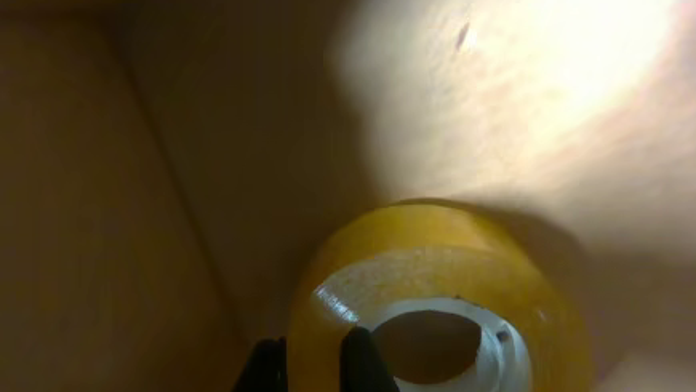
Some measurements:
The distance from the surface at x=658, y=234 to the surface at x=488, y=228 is 3 centimeters.
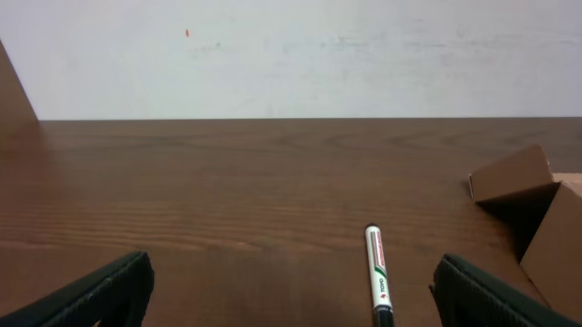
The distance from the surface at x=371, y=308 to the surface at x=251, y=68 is 45 centimeters.
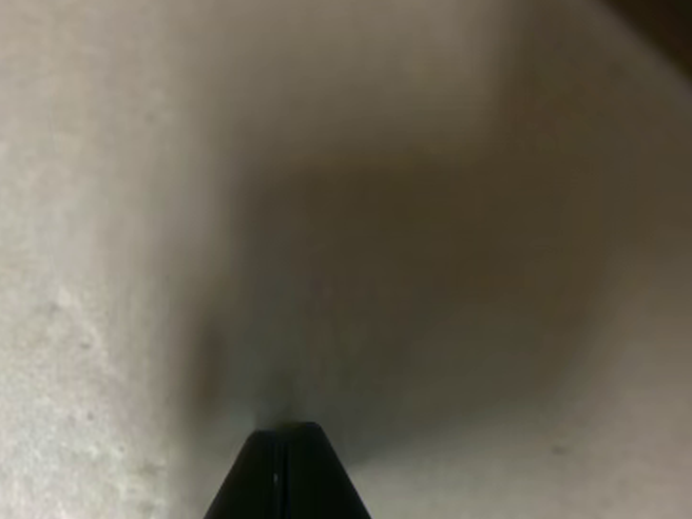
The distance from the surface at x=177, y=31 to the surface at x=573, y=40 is 6 centimeters.
